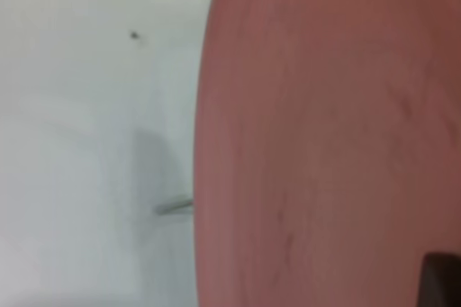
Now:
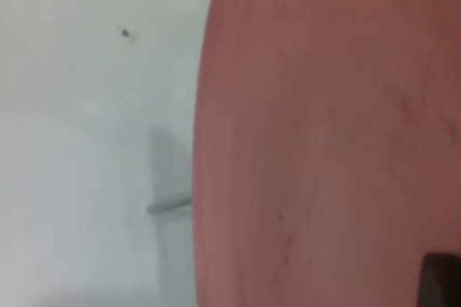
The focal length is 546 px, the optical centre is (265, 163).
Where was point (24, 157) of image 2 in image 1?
[32, 155]
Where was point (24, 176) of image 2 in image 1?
[32, 174]
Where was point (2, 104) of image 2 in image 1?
[10, 103]
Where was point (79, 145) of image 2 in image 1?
[86, 145]
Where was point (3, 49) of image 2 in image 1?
[12, 49]
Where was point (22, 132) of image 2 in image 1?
[30, 131]
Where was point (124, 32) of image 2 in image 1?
[133, 34]
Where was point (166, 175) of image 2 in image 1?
[171, 176]
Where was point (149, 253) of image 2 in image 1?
[153, 253]
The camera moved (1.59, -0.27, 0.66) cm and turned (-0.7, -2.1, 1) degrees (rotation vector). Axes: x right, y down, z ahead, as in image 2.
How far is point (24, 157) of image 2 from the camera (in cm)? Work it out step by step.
Match in image 1: (32, 155)
Lens distortion: small
Corrected for the turn = (32, 155) rotated by (0.7, 2.1, -1) degrees = (55, 152)
Shift in x = 55 - 24 = 31 px
Pixels from centre = 55 - 265 = -210 px
Depth = (focal length · move right - pixels from centre · move ahead) / shift = (546 · 1.59 - (-210) · 0.66) / 31 = (868.14 - (-138.6)) / 31 = 1006.74 / 31 = 32.5 cm
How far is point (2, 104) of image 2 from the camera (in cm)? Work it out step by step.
Match in image 1: (10, 103)
Lens distortion: small
Corrected for the turn = (10, 103) rotated by (0.7, 2.1, -1) degrees = (33, 101)
Shift in x = 33 - 2 = 31 px
Pixels from centre = 33 - 265 = -232 px
Depth = (focal length · move right - pixels from centre · move ahead) / shift = (546 · 1.59 - (-232) · 0.66) / 31 = (868.14 - (-153.12)) / 31 = 1021.26 / 31 = 32.9 cm
